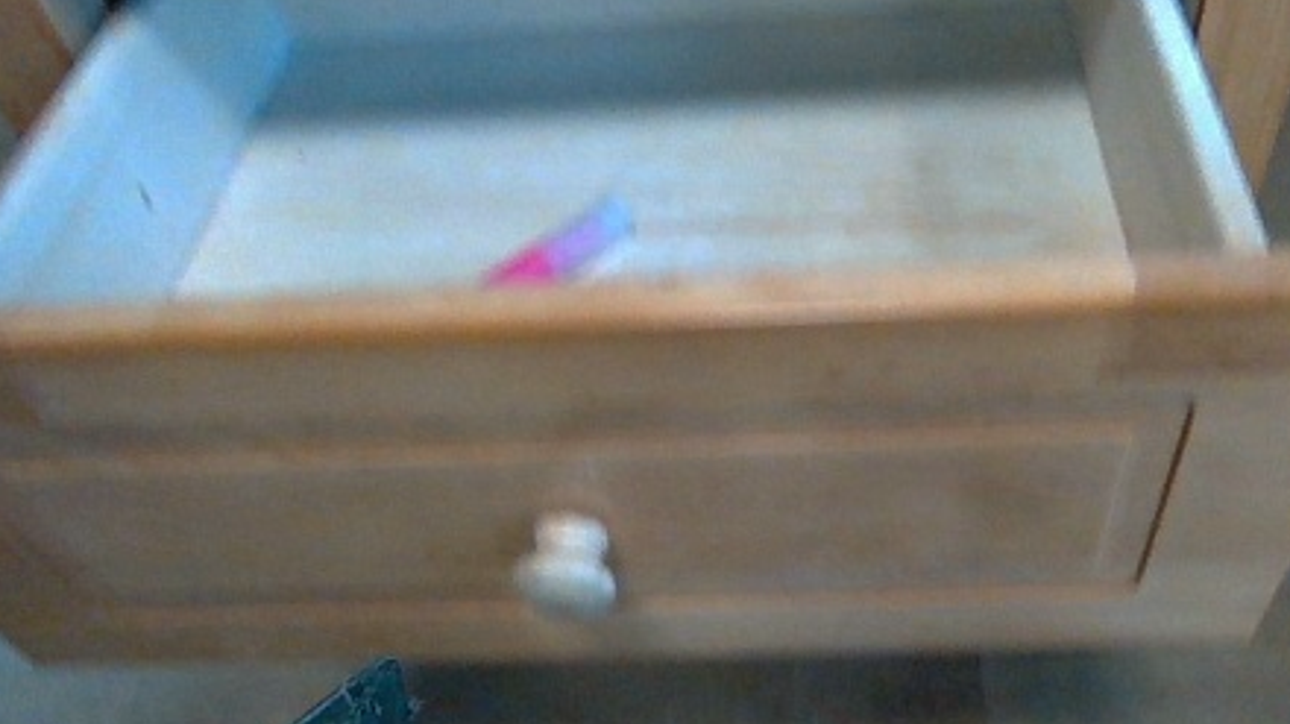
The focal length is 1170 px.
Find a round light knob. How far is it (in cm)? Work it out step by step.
Pixel: (570, 561)
Edges: (560, 607), (582, 516)
Span in the image = sqrt((582 - 560)^2 + (607 - 516)^2) = 94 px
True span: about 2.5 cm
Distance = focal length * true span / span in the image = 1170 * 2.5 / 94 = 31.1 cm
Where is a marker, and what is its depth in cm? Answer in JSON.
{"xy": [561, 244], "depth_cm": 39.5}
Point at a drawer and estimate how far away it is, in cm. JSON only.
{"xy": [716, 338], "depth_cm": 25.2}
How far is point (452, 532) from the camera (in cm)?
31.4
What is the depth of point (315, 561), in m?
0.33
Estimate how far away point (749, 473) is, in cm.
29.0
